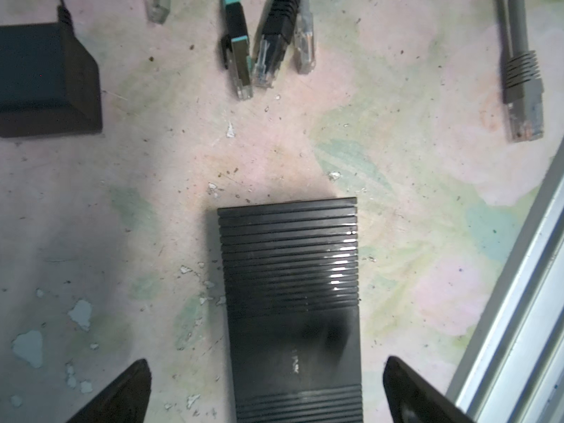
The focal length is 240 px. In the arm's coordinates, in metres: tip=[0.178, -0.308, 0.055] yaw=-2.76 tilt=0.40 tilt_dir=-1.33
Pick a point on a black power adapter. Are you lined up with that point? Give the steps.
Black power adapter: pixel (21, 84)
Going straight down, the gripper lands at: (259, 334)
Error right in the image ≈ -0.102 m
Error up in the image ≈ 0.109 m
Image right, in the arm's axes = (cos(yaw), sin(yaw)) = (cos(-2.76), sin(-2.76)) = (-0.928, -0.372)
Image up, in the arm's axes = (-sin(yaw), cos(yaw)) = (0.372, -0.928)
Move = error right × image right + error up × image up = -0.102 × (-0.928, -0.372) + 0.109 × (0.372, -0.928) = (0.135, -0.063) m
Target = tip + move = (0.178, -0.308) + (0.135, -0.063) = (0.313, -0.371) m
Distance to move = √(0.135² + (-0.063)²) = 0.149 m
Lined up (within 0.02 m)? 0.149 ≥ 0.02, so no
